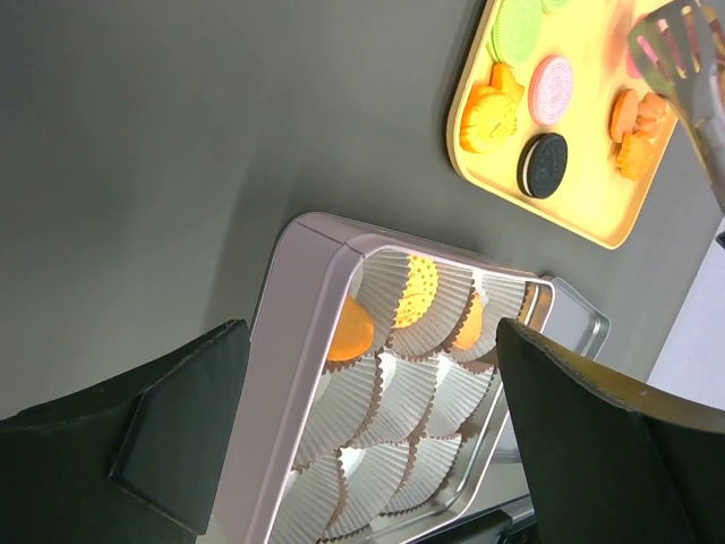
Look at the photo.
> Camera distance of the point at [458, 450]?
It's roughly 32.3 cm from the lens.
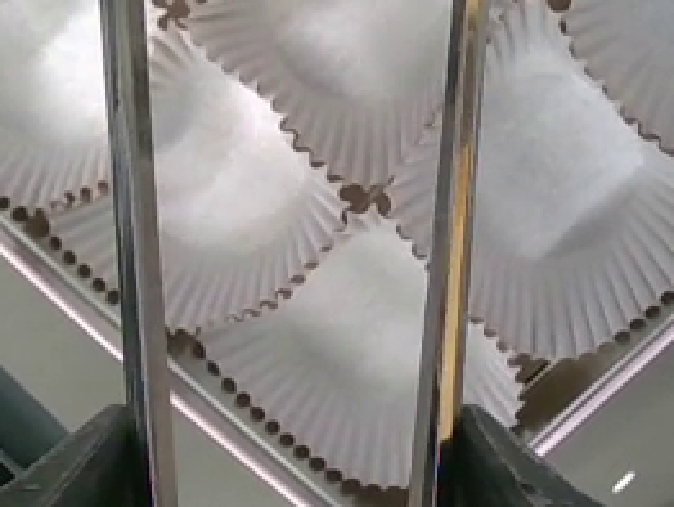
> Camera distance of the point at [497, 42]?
It's roughly 23.5 cm from the lens.
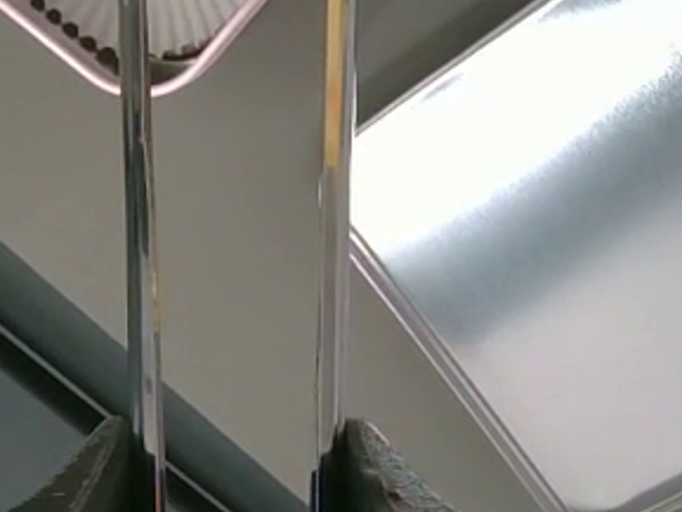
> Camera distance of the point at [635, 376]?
It's roughly 31.7 cm from the lens.
